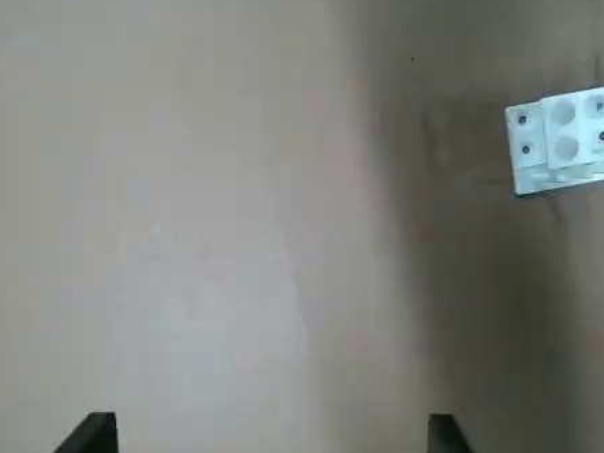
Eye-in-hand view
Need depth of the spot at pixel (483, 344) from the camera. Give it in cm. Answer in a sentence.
The estimated depth of the spot at pixel (483, 344) from the camera is 63.4 cm.
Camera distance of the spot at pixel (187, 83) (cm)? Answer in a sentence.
Relative to the camera, the spot at pixel (187, 83) sits at a depth of 59.6 cm.
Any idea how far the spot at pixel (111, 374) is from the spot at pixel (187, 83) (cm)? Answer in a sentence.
Measured in 3D, the distance from the spot at pixel (111, 374) to the spot at pixel (187, 83) is 35.8 cm.
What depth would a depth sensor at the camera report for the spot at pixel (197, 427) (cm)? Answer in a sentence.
The z-distance from the camera to the spot at pixel (197, 427) is 64.7 cm.
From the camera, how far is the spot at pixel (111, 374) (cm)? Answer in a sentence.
Measured from the camera, the spot at pixel (111, 374) is 63.8 cm away.
